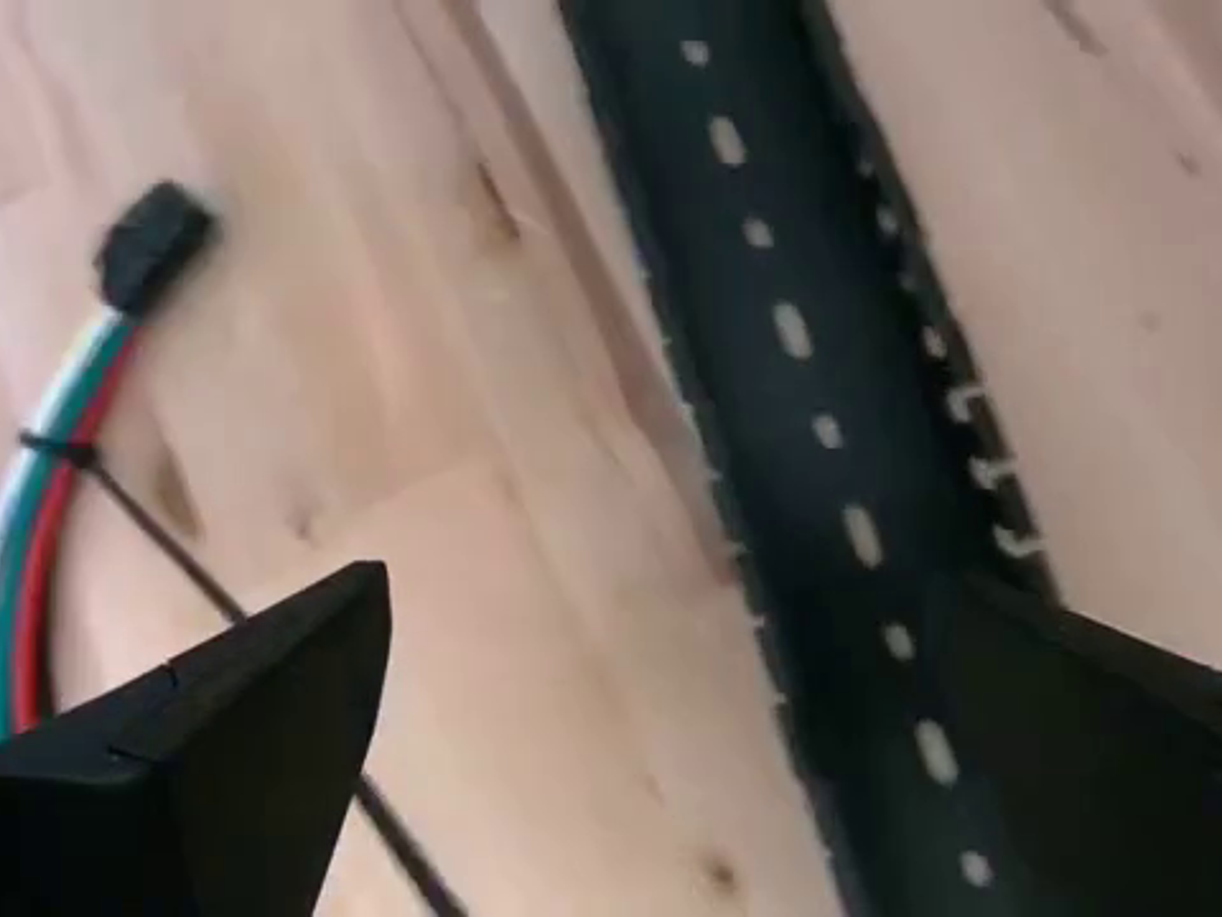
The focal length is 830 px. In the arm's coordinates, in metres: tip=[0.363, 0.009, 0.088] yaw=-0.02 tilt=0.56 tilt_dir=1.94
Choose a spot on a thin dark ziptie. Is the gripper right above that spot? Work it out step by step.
Thin dark ziptie: pixel (197, 561)
Where the gripper would land: (728, 607)
Gap right in the picture ~ -0.144 m
Gap up in the picture ~ 0.012 m
Picture right, in the arm's axes = (cos(yaw), sin(yaw)) = (cos(-0.02), sin(-0.02)) = (1.000, -0.020)
Picture up, in the arm's axes = (-sin(yaw), cos(yaw)) = (0.020, 1.000)
Move = gap right * picture right + gap up * picture up = -0.144 * (1.000, -0.020) + 0.012 * (0.020, 1.000) = (-0.144, 0.015) m
New position = tip + move = (0.363, 0.009) + (-0.144, 0.015) = (0.219, 0.024) m
Length of the move = sqrt((-0.144)**2 + 0.015**2) = 0.145 m
Lined up (within 0.02 m)? 0.145 >= 0.02, so no
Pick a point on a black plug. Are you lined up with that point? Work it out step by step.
Black plug: pixel (154, 245)
Where the gripper would land: (728, 607)
Gap right in the picture ~ -0.152 m
Gap up in the picture ~ 0.097 m
Picture right, in the arm's axes = (cos(yaw), sin(yaw)) = (cos(-0.02), sin(-0.02)) = (1.000, -0.020)
Picture up, in the arm's axes = (-sin(yaw), cos(yaw)) = (0.020, 1.000)
Move = gap right * picture right + gap up * picture up = -0.152 * (1.000, -0.020) + 0.097 * (0.020, 1.000) = (-0.150, 0.100) m
New position = tip + move = (0.363, 0.009) + (-0.150, 0.100) = (0.213, 0.109) m
Length of the move = sqrt((-0.150)**2 + 0.100**2) = 0.180 m
Lined up (within 0.02 m)? 0.180 >= 0.02, so no
